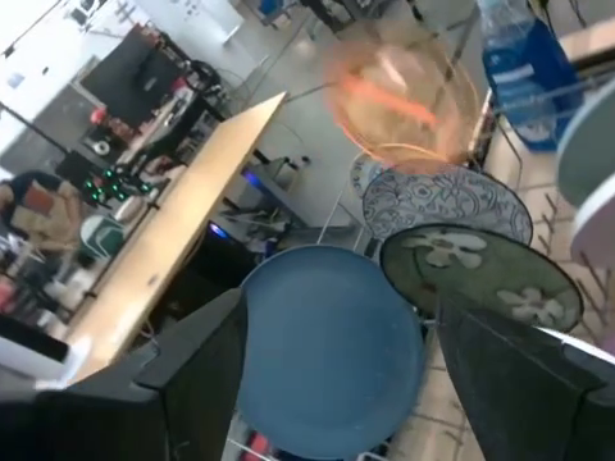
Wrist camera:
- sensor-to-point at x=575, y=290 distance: 0.4 metres
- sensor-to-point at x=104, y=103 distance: 2.6 metres
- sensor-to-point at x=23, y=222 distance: 2.7 metres
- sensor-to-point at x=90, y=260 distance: 2.6 metres
